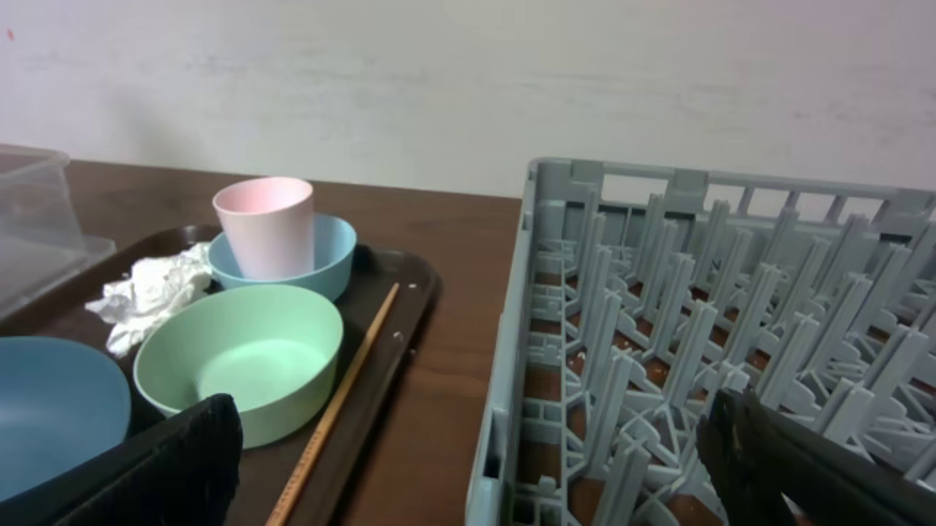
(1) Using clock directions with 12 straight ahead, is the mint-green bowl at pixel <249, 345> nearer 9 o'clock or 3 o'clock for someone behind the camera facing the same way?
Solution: 9 o'clock
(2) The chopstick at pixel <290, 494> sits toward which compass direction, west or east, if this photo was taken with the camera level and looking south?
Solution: east
